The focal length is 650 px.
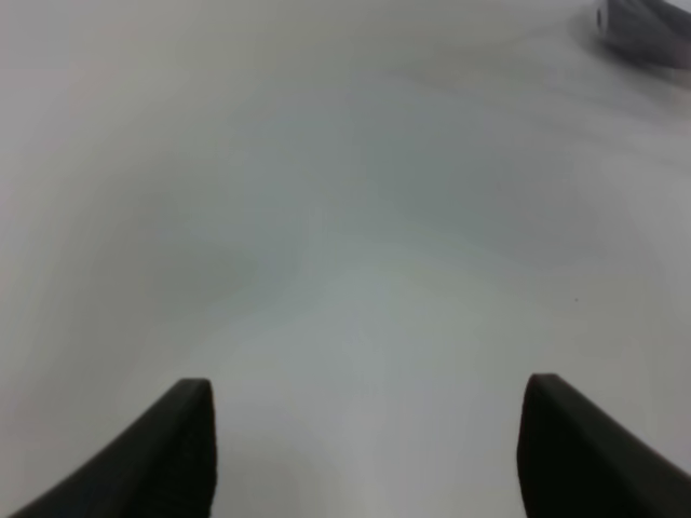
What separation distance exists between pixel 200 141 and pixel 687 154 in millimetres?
294

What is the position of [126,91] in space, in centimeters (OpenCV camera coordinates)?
(-14.0, -10.6, 42.7)

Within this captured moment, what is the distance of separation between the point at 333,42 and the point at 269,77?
0.058 m

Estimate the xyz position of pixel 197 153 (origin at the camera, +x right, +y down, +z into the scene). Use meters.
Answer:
(-0.087, -0.060, 0.390)

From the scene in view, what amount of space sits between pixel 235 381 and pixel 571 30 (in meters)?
0.351

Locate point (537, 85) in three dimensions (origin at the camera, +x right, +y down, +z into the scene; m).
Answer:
(0.127, -0.112, 0.437)

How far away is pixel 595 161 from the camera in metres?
0.396

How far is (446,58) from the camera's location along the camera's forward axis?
0.453 m

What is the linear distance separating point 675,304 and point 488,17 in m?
0.254

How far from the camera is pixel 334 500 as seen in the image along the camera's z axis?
274 millimetres

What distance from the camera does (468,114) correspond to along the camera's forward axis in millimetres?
418

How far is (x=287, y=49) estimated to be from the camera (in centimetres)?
45.7

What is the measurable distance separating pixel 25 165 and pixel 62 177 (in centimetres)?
2.5

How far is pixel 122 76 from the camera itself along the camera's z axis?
1.434ft

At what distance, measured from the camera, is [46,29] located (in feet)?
1.532

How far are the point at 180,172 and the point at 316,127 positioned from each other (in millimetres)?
87

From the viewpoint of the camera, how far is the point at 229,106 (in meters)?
0.418

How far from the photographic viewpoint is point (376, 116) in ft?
1.361
